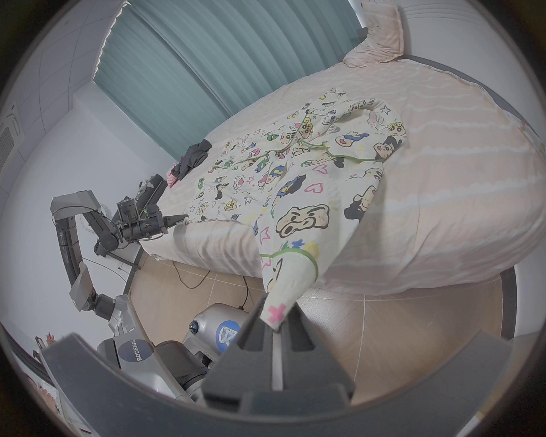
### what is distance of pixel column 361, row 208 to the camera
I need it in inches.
4.6 in or so.

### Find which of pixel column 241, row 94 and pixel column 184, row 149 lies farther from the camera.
That's pixel column 184, row 149.

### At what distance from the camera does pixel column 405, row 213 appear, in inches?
I'd say 5.4 in.

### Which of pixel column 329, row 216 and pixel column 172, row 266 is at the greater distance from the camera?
That would be pixel column 172, row 266.

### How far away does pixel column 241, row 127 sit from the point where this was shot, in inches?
Looks like 29.3 in.

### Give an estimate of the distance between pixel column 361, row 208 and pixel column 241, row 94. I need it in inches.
75.7 in or so.

